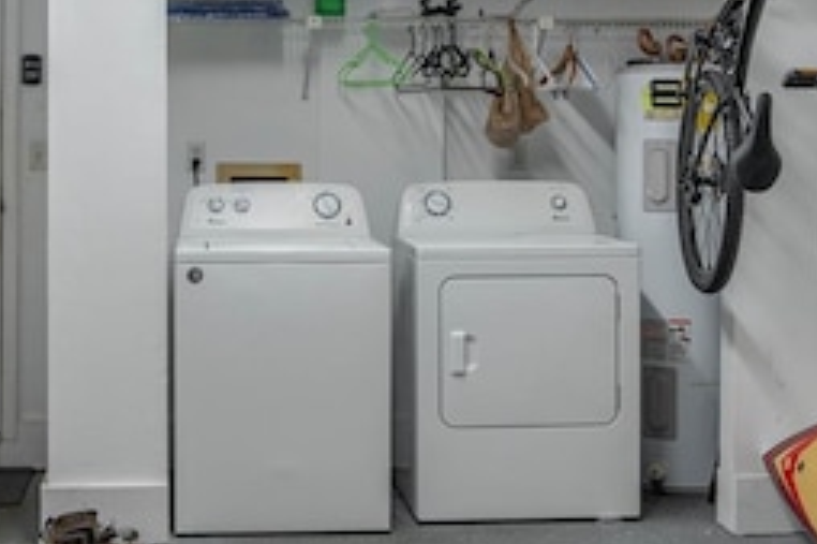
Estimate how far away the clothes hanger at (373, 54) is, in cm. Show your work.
Opposite edges: (378, 28), (340, 85)
Physical size: about 26.7 cm
Size in the image = sqrt((378 - 340)^2 + (85 - 28)^2) = 69 px
Focal length: about 1240 px
Depth = focal length * physical size / size in the image = 1240 * 26.7 / 69 = 479.8 cm
